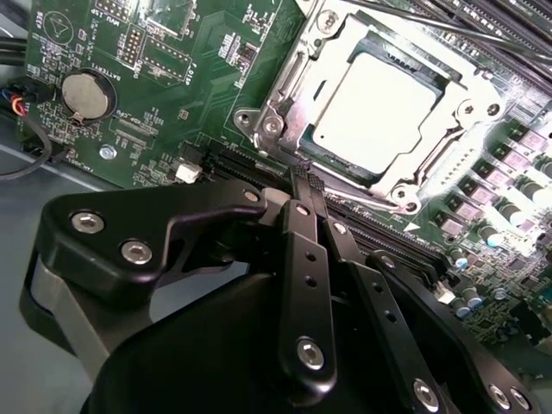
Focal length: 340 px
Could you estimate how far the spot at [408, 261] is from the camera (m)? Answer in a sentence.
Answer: That's 0.186 meters.
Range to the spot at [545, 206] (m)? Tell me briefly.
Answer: About 0.170 meters.
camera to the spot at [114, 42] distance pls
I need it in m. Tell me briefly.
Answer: 0.142 meters.
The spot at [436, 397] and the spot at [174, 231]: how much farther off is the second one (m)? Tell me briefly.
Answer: Roughly 0.020 meters.
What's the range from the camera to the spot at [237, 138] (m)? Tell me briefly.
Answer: 0.160 meters or so.
